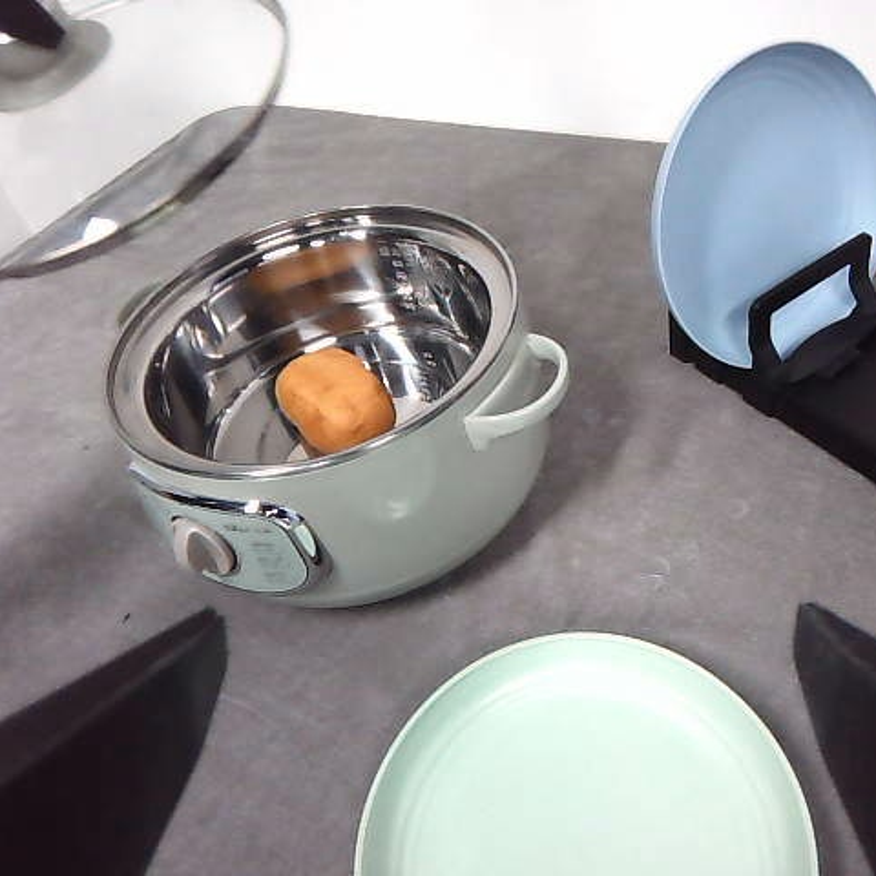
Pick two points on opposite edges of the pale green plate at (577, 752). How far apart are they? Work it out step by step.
Actual size ≈ 18.4 cm
Edges: (387, 754), (782, 754)
Size in pixels = 782 − 387 = 395 px
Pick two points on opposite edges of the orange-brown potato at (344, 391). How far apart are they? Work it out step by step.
Actual size ≈ 5.4 cm
Edges: (296, 424), (371, 374)
Size in pixels = √((371 − 296)² + (424 − 374)²) = 90 px
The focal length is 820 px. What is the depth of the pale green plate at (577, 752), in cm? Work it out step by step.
Distance from the camera = focal length × actual size ÷ size in pixels = 820 × 18.4 ÷ 395 = 38.2 cm
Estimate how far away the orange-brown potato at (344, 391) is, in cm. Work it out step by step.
Distance from the camera = focal length × actual size ÷ size in pixels = 820 × 5.4 ÷ 90 = 49.2 cm
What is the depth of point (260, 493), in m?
0.402
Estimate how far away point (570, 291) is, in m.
0.675
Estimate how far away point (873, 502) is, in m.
0.488
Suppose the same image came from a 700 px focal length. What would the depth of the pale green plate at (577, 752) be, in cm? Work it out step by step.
Distance from the camera = focal length × actual size ÷ size in pixels = 700 × 18.4 ÷ 395 = 32.6 cm
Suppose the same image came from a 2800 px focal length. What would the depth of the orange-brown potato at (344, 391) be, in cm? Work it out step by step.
Distance from the camera = focal length × actual size ÷ size in pixels = 2800 × 5.4 ÷ 90 = 168.0 cm
